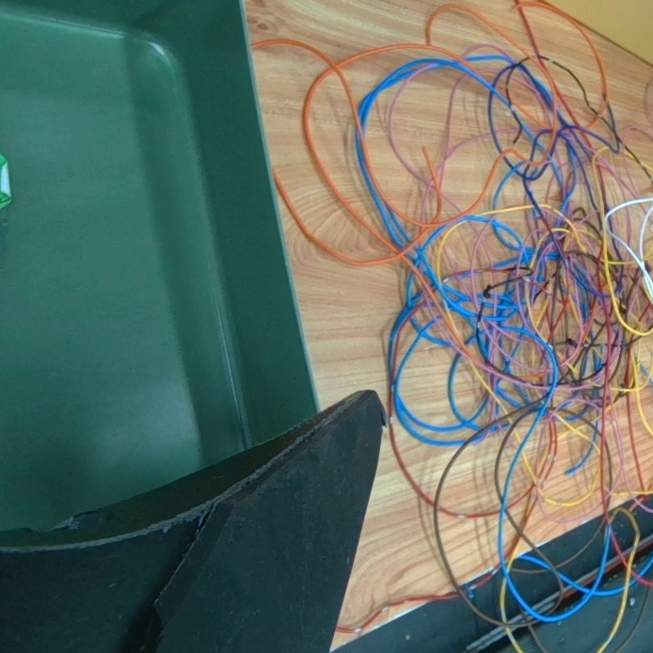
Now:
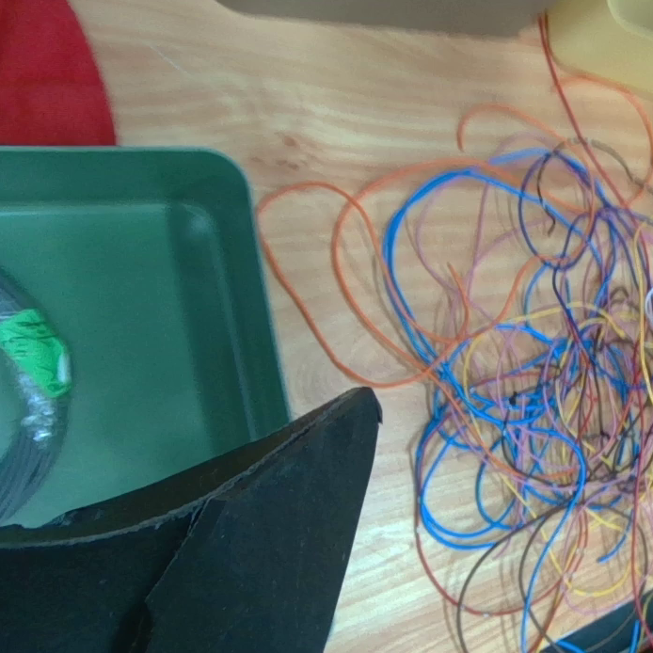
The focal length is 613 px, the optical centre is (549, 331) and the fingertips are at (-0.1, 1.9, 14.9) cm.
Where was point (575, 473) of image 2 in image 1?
[545, 377]
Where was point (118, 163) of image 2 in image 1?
out of view
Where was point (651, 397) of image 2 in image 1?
[615, 309]
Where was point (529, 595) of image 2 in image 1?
[504, 499]
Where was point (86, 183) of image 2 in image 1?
out of view
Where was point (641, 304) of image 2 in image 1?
[600, 225]
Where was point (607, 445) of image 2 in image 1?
[574, 353]
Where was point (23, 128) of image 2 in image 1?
out of view
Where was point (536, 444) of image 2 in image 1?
[507, 344]
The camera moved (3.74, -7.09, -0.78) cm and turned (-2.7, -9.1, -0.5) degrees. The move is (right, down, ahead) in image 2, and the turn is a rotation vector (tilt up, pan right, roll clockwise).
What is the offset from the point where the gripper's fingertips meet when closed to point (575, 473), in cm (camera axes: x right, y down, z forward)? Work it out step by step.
In image 1: (545, 377)
Lens distortion: small
Without the rotation = (545, 377) rotated by (2.7, 9.1, 0.5) degrees = (643, 349)
Disparity in y = 349 - 473 = -124 px
Pixels from centre = 349 - 331 = 18 px
Depth = (focal length * move down - pixels from centre * move ahead) / disparity = (613 * (-7.09) - 18 * (-0.78)) / (-124) = (-4346.17 - (-14.04)) / (-124) = -4332.13 / (-124) = 34.9 cm
Right of the camera = (x - centre x) * depth / focal length = (575 - 549) * 34.9 / 613 = 1.5 cm
Down from the camera = (y - centre y) * depth / focal length = (473 - 331) * 34.9 / 613 = 8.1 cm
Offset = (right, down, depth) - fingertips = (1.5, 8.1, 34.9) - (-0.1, 1.9, 14.9) = (1.6, 6.2, 20.0) cm
Would closing now pinch that exact spot? no
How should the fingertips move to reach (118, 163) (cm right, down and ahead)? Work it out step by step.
In image 1: out of view, so can't triangulate
Estimated depth: about 20.2 cm
Right of the camera: about -14.4 cm
Down from the camera: about -5.6 cm
Offset = (right, down, depth) - fingertips = (-14.4, -5.6, 20.2) - (-0.1, 1.9, 14.9) = (-14.3, -7.5, 5.3) cm
Would closing now pinch that exact spot? no
